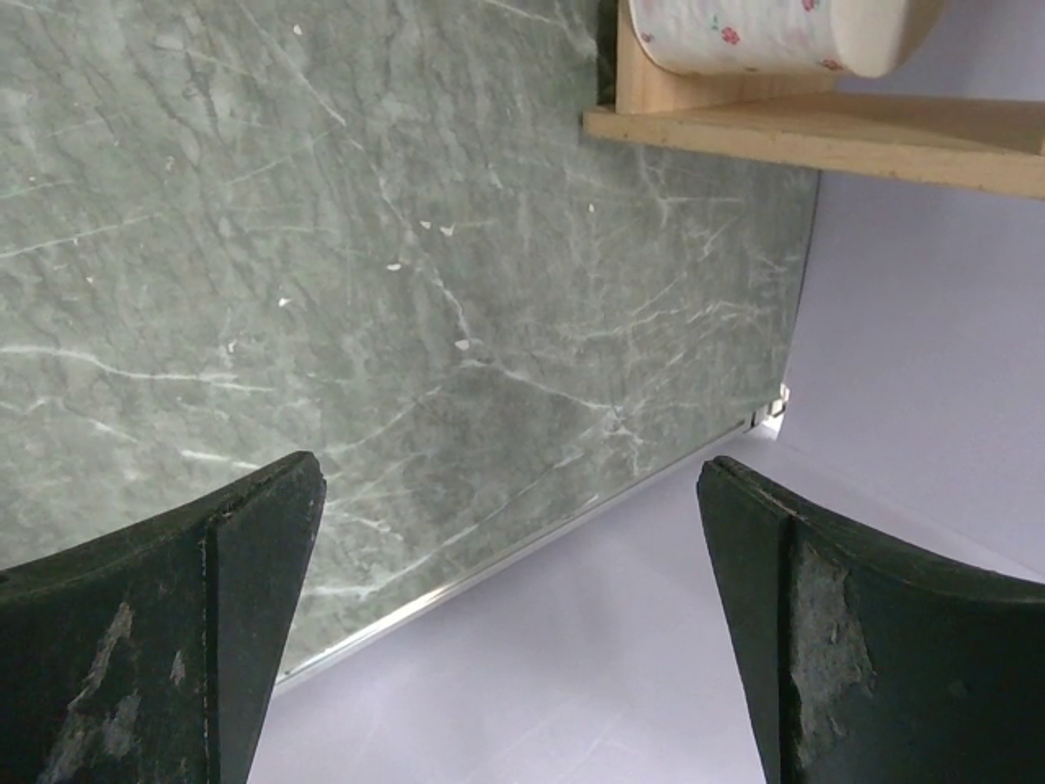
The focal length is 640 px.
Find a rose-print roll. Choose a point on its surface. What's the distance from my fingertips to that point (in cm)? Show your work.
Where the fingertips would meet: at (521, 460), depth ≈ 14.9 cm
Rose-print roll: at (691, 36), depth ≈ 31.3 cm
Ahead = object depth - fingertip depth = 31.3 - 14.9 = 16.4 cm
Right of the fingertips ≈ 8.0 cm
Down from the fingertips ≈ -18.9 cm
Straight-line distance = √(ahead² + right² + down²) = √(16.4² + 8.0² + (-18.9)²) = 26.3 cm
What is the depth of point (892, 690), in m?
0.07
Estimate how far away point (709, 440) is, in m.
0.68
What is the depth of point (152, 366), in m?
0.32
